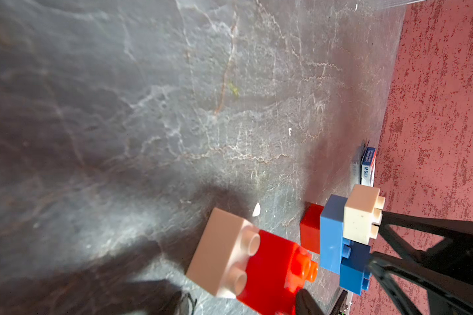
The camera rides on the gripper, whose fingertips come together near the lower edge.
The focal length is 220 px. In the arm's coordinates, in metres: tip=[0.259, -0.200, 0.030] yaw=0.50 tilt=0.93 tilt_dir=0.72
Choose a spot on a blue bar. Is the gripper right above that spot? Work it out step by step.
Blue bar: at (330, 249)
Spot straight below the gripper: (241, 302)
Gap right in the picture: about 0.129 m
Gap up in the picture: about -0.043 m, ignoring height (the point only appears above the landing spot because of the viewpoint)
Picture right, in the arm's axes = (cos(yaw), sin(yaw)) = (cos(0.50), sin(0.50)) = (0.878, 0.479)
Picture up, in the arm's axes = (-sin(yaw), cos(yaw)) = (-0.479, 0.878)
Move = gap right * picture right + gap up * picture up = 0.129 * (0.878, 0.479) + (-0.043) * (-0.479, 0.878) = (0.134, 0.024) m
Goal = tip + move = (0.259, -0.200) + (0.134, 0.024) = (0.393, -0.176) m
Length of the move = sqrt(0.134^2 + 0.024^2) = 0.136 m
Lined up (within 0.02 m)? 0.136 >= 0.02, so no
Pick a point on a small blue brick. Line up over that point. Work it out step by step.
Small blue brick: at (355, 274)
Spot straight below the gripper: (241, 302)
Gap right in the picture: about 0.134 m
Gap up in the picture: about -0.062 m, ignoring height (the point only appears above the landing spot because of the viewpoint)
Picture right, in the arm's axes = (cos(yaw), sin(yaw)) = (cos(0.50), sin(0.50)) = (0.878, 0.479)
Picture up, in the arm's axes = (-sin(yaw), cos(yaw)) = (-0.479, 0.878)
Move = gap right * picture right + gap up * picture up = 0.134 * (0.878, 0.479) + (-0.062) * (-0.479, 0.878) = (0.147, 0.010) m
Goal = tip + move = (0.259, -0.200) + (0.147, 0.010) = (0.406, -0.190) m
Length of the move = sqrt(0.147^2 + 0.010^2) = 0.147 m
Already lined up (within 0.02 m)? 0.147 >= 0.02, so no
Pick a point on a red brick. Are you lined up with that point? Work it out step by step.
Red brick: at (312, 232)
Spot straight below the gripper: (241, 302)
Gap right in the picture: about 0.128 m
Gap up in the picture: about -0.033 m, ignoring height (the point only appears above the landing spot because of the viewpoint)
Picture right, in the arm's axes = (cos(yaw), sin(yaw)) = (cos(0.50), sin(0.50)) = (0.878, 0.479)
Picture up, in the arm's axes = (-sin(yaw), cos(yaw)) = (-0.479, 0.878)
Move = gap right * picture right + gap up * picture up = 0.128 * (0.878, 0.479) + (-0.033) * (-0.479, 0.878) = (0.128, 0.032) m
Goal = tip + move = (0.259, -0.200) + (0.128, 0.032) = (0.387, -0.168) m
Length of the move = sqrt(0.128^2 + 0.032^2) = 0.132 m
Lined up (within 0.02 m)? 0.132 >= 0.02, so no
